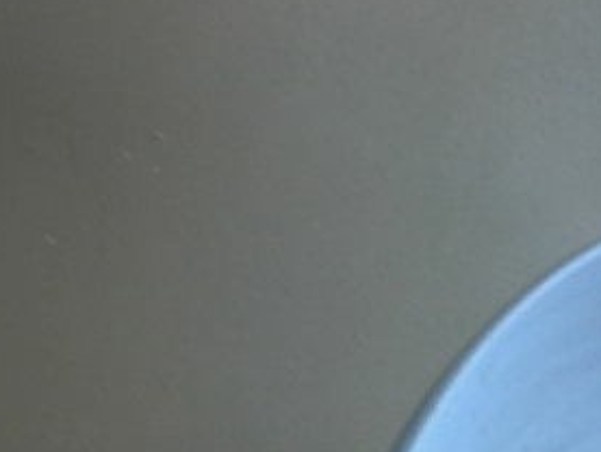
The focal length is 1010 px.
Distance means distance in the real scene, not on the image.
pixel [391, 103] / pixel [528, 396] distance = 13.6 cm
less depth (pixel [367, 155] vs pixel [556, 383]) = Pixel [556, 383]
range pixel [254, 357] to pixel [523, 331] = 10.0 cm
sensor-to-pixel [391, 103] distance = 31.1 cm
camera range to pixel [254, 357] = 27.4 cm
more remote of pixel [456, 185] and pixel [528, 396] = Pixel [456, 185]
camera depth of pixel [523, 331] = 19.1 cm
